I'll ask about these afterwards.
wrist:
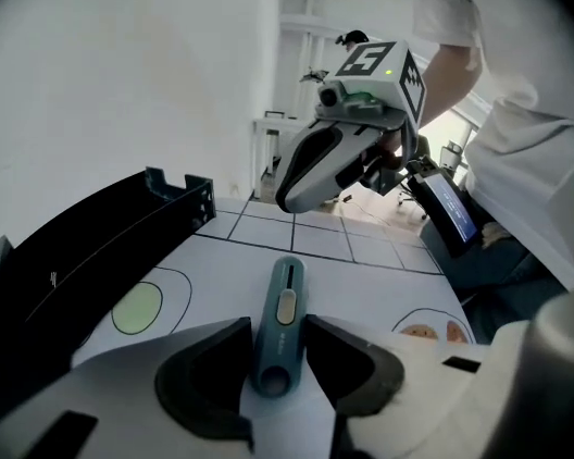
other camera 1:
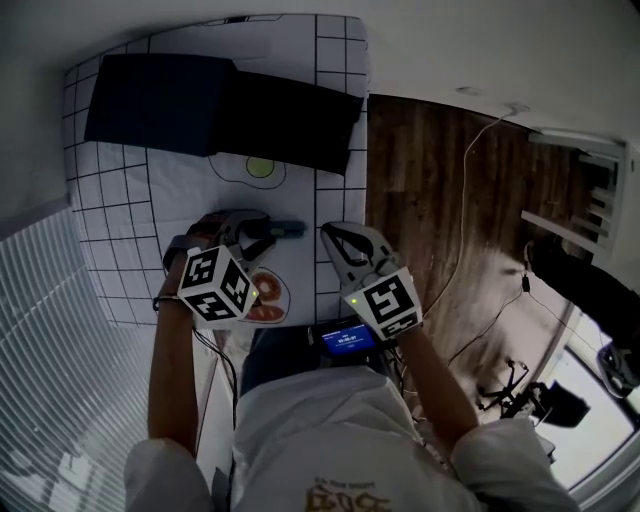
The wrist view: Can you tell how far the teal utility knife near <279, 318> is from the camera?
96 mm
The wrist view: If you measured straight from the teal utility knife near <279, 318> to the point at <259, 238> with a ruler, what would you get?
92 mm
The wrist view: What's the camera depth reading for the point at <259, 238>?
171 mm
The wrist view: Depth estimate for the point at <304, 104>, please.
1802 mm
